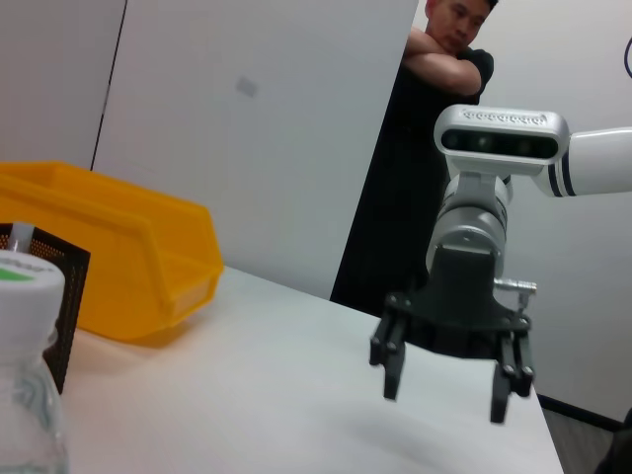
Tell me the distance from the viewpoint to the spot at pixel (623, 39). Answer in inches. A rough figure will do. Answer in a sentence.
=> The spot at pixel (623, 39) is at a depth of 93 inches.
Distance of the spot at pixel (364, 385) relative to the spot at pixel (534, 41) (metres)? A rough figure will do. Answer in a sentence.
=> The actual distance between the spot at pixel (534, 41) and the spot at pixel (364, 385) is close to 2.20 metres.
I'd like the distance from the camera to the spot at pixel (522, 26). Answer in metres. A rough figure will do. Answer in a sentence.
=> In camera coordinates, the spot at pixel (522, 26) has a depth of 2.41 metres.
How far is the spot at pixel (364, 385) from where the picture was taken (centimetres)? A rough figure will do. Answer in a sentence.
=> The spot at pixel (364, 385) is at a depth of 60 centimetres.
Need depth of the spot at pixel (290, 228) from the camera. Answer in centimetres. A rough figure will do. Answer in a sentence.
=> The camera sees the spot at pixel (290, 228) at a depth of 89 centimetres.
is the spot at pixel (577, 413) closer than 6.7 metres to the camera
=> yes
